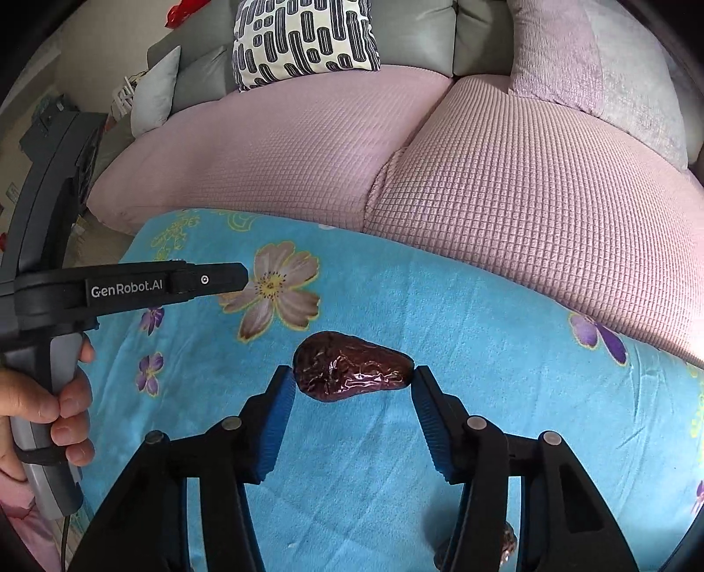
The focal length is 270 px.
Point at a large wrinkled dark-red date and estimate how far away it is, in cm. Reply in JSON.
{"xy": [335, 366], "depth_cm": 11.4}
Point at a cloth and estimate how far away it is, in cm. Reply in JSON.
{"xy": [355, 495], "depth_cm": 12.5}
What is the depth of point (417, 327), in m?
0.16
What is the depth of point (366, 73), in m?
0.39
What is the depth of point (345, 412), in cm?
14.8
